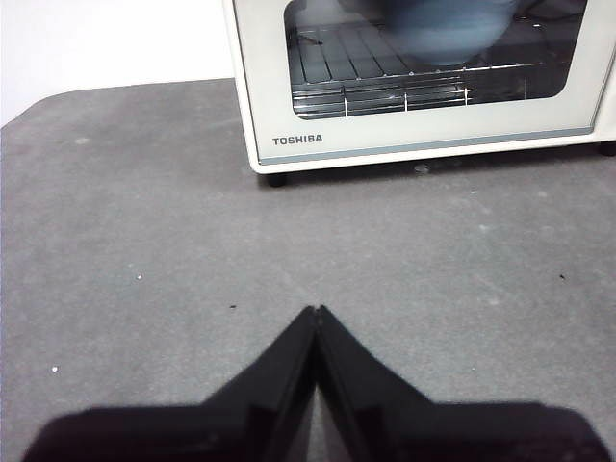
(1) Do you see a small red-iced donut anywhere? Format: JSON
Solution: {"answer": false}
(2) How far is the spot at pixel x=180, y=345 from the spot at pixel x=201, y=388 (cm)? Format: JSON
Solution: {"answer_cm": 3.6}
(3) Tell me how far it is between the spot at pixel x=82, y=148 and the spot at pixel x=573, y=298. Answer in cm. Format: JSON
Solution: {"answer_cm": 51.0}
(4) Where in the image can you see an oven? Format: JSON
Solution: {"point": [414, 87]}
